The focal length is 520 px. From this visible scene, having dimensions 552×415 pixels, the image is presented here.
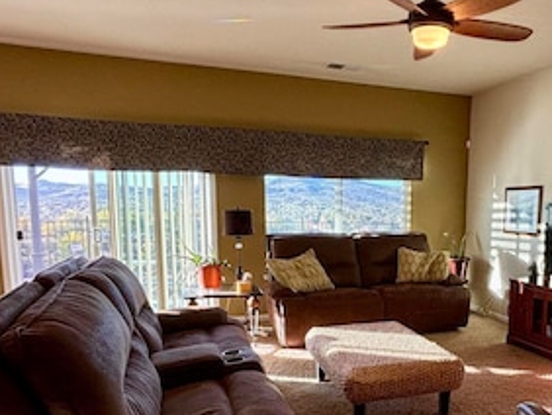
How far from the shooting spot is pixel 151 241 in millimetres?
5524

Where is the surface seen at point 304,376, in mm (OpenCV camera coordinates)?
(226, 1269, 3758)

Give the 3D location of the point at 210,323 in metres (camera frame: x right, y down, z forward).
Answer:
(-0.41, 0.80, 3.56)

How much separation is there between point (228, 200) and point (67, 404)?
4106 millimetres

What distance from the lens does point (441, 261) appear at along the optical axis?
513cm

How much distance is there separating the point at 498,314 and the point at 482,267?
2.00ft

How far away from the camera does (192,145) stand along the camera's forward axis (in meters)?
5.39

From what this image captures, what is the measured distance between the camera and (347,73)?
18.1ft

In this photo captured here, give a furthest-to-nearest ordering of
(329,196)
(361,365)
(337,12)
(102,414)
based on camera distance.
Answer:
(329,196) > (337,12) > (361,365) > (102,414)

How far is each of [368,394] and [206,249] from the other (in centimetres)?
320

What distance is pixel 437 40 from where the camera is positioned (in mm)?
2912

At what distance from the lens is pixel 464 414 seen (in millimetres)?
2858

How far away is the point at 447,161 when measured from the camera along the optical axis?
6.09 m

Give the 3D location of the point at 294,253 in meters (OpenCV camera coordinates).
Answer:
(0.22, 0.47, 5.12)

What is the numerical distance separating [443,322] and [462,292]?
1.17 feet

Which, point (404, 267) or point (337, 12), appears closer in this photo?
point (337, 12)

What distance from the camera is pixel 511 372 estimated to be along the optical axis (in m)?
3.54

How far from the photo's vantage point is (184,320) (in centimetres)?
351

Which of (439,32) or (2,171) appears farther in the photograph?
(2,171)

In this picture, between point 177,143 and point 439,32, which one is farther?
point 177,143

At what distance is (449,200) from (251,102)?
2.55 metres

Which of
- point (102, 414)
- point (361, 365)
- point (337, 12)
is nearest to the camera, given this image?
point (102, 414)

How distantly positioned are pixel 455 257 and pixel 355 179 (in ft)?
4.77
